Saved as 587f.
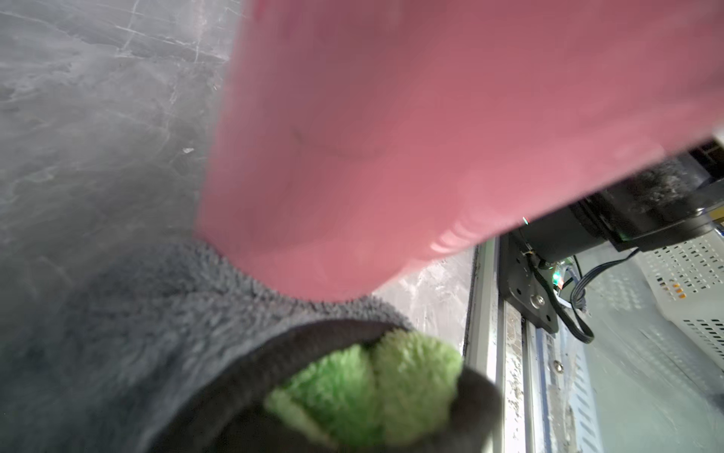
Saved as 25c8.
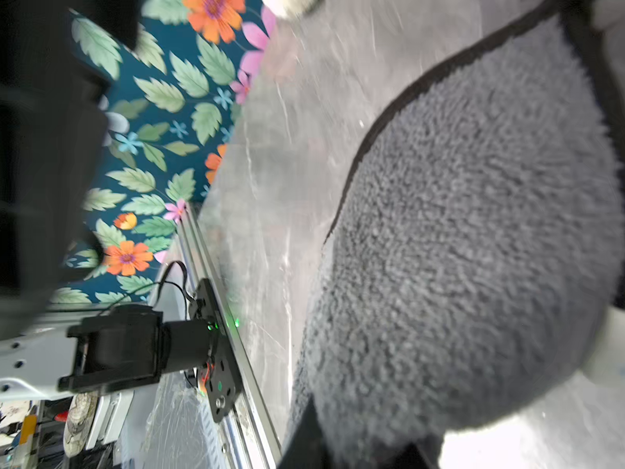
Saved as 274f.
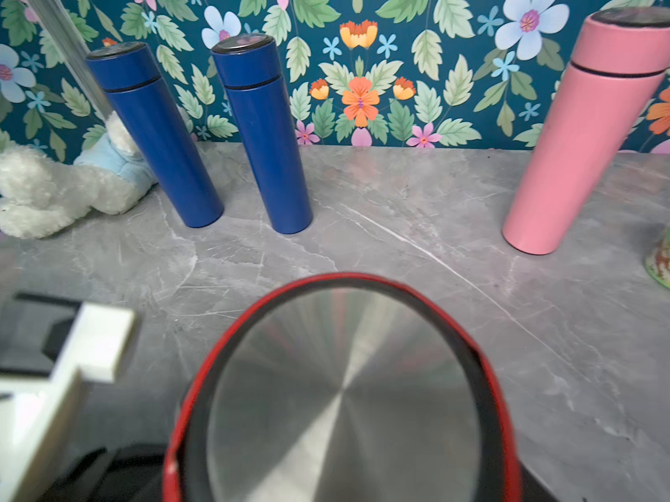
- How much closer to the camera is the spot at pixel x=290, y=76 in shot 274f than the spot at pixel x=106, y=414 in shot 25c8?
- 19.2 centimetres
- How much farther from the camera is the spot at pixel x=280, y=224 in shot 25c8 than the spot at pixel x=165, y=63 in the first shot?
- 17.0 centimetres
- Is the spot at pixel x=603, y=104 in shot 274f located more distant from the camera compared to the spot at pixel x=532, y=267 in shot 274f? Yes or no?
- No
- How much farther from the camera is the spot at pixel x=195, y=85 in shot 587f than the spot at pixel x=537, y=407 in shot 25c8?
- 4.6 centimetres
